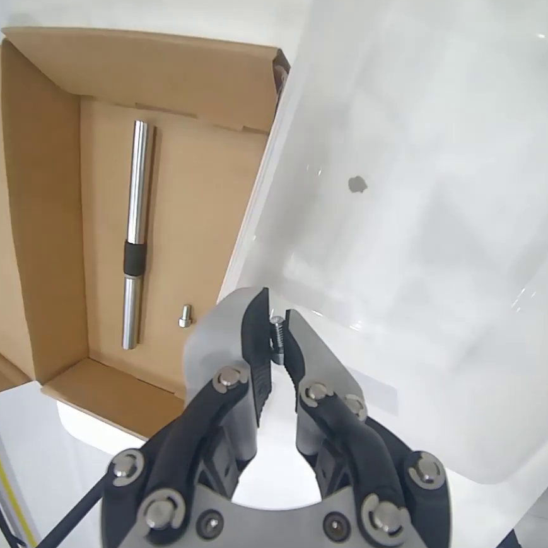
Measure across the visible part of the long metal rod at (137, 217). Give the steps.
Physical size ~ 21.8 cm
Edges: (128, 349), (144, 122)
Size in pixels = sqrt((144 - 128)**2 + (349 - 122)**2) = 228 px
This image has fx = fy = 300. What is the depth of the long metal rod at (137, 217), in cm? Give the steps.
Distance = focal length * physical size / size in pixels = 300 * 21.8 / 228 = 28.7 cm
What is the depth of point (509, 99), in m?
0.170
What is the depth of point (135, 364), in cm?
34.6
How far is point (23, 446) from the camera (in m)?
1.867
